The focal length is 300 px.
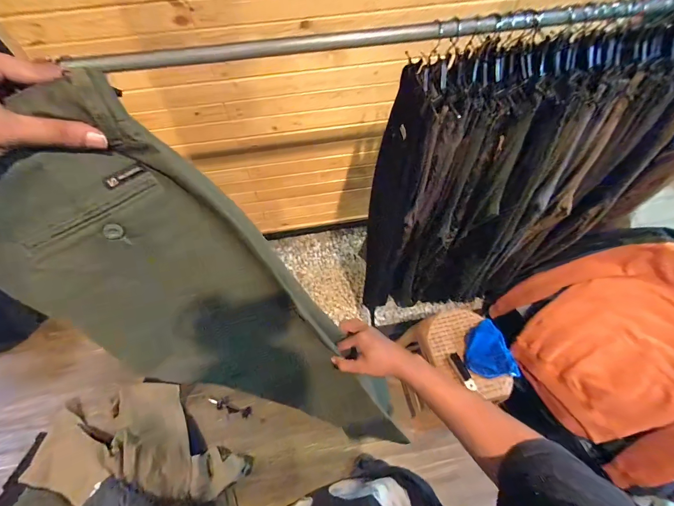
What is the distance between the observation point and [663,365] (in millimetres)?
881

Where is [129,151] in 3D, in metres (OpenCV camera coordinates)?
(-0.193, -0.095, 0.280)

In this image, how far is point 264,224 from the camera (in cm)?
151.5

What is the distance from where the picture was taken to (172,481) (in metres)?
1.176

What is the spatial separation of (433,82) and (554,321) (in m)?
0.953

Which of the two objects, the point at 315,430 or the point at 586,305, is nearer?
the point at 586,305

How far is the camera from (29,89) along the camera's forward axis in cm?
23.8

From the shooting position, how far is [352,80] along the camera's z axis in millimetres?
1053

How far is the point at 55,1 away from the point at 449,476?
6.689 ft

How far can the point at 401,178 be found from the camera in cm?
81.9

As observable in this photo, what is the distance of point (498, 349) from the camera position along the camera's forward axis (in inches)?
40.13

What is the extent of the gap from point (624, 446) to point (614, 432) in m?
0.120

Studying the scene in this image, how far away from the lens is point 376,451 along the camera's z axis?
4.254ft

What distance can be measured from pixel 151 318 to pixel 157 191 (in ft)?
0.573

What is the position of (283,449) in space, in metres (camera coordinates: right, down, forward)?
(-0.231, 0.840, 1.286)

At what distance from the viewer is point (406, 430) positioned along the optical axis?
1.331m

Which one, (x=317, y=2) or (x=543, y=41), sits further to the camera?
(x=317, y=2)

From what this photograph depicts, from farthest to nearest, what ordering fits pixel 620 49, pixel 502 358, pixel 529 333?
pixel 529 333 > pixel 502 358 > pixel 620 49

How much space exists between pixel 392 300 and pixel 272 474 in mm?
919

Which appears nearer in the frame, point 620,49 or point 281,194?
point 620,49

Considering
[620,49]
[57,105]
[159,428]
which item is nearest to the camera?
[57,105]

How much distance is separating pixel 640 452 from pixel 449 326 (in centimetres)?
67.5

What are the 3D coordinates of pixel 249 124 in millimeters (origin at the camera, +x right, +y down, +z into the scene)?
(-330, -486, 1135)
